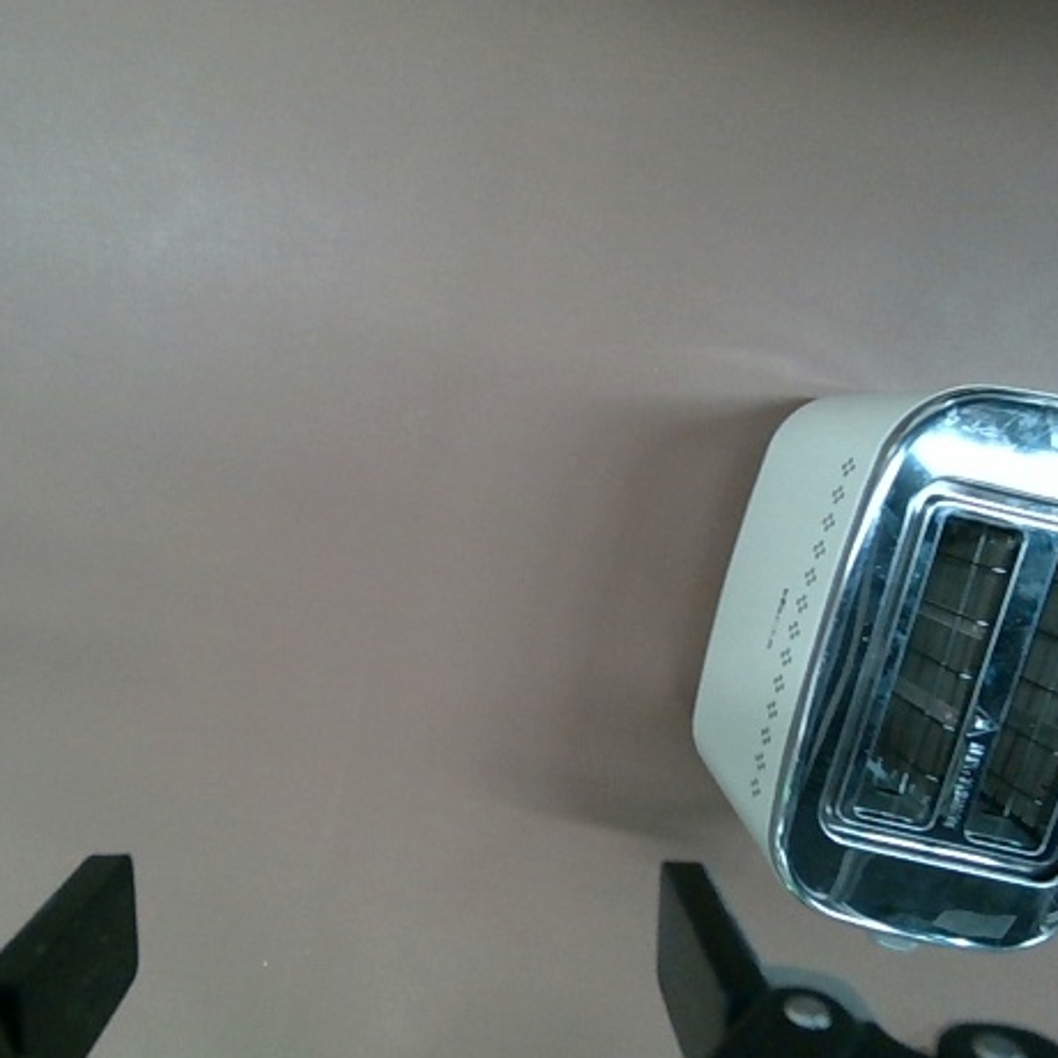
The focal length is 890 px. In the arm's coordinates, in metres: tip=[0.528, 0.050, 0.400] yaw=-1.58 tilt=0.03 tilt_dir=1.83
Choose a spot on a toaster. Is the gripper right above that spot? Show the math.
Toaster: at (946, 645)
Spot straight below the gripper: (459, 571)
Error right in the picture ≈ 0.224 m
Error up in the picture ≈ -0.015 m
Picture right, in the arm's axes = (cos(yaw), sin(yaw)) = (cos(-1.58), sin(-1.58)) = (-0.009, -1.000)
Picture up, in the arm's axes = (-sin(yaw), cos(yaw)) = (1.000, -0.009)
Move = error right × picture right + error up × picture up = 0.224 × (-0.009, -1.000) + (-0.015) × (1.000, -0.009) = (-0.017, -0.224) m
Goal = tip + move = (0.528, 0.050) + (-0.017, -0.224) = (0.511, -0.174) m
Length of the move = √((-0.017)² + (-0.224)²) = 0.225 m
Lined up (within 0.02 m)? 0.225 ≥ 0.02, so no
